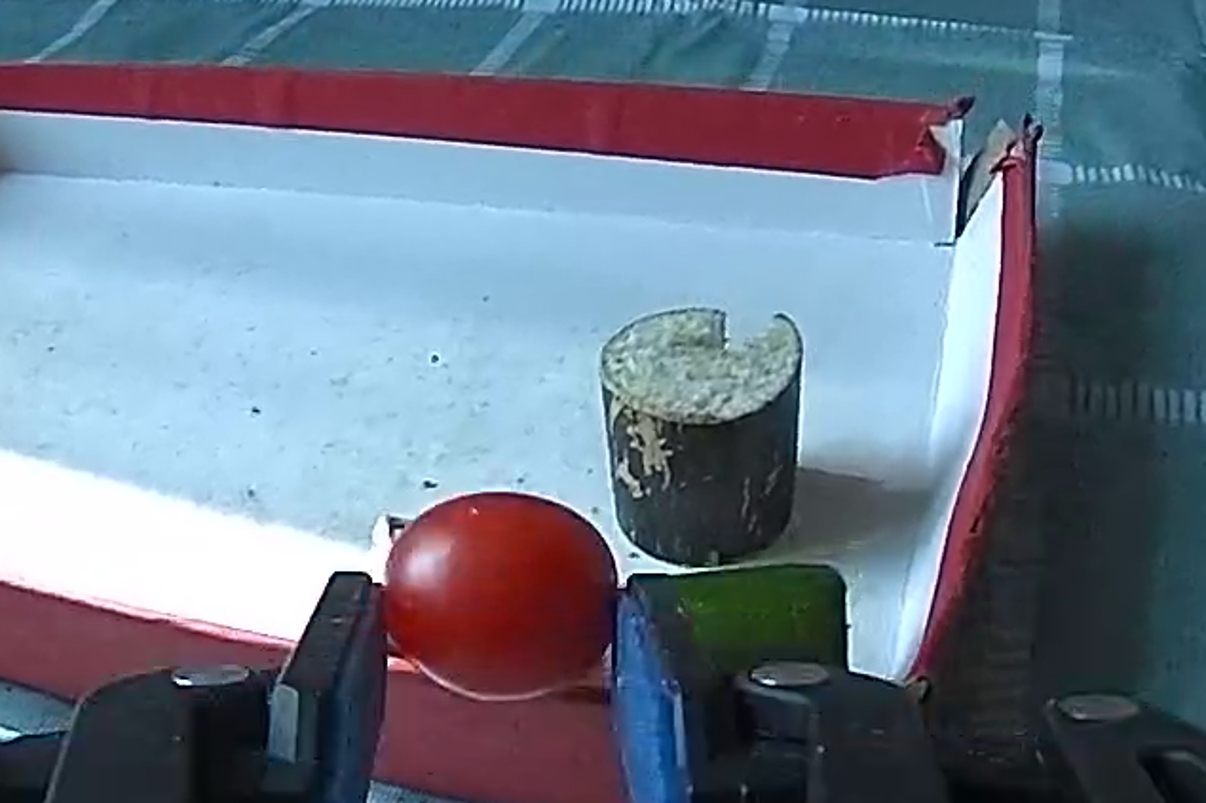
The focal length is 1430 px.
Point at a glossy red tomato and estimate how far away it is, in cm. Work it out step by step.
Pixel: (502, 589)
Edge pixels: (501, 492), (501, 701)
Size in pixels = 701 - 492 = 209 px
Physical size: about 2.1 cm
Depth = focal length * physical size / size in pixels = 1430 * 2.1 / 209 = 14.4 cm
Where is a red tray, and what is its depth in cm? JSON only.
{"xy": [56, 617], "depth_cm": 20.5}
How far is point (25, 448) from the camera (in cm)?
28.8
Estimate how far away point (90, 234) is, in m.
0.367
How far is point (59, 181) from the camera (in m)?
0.398
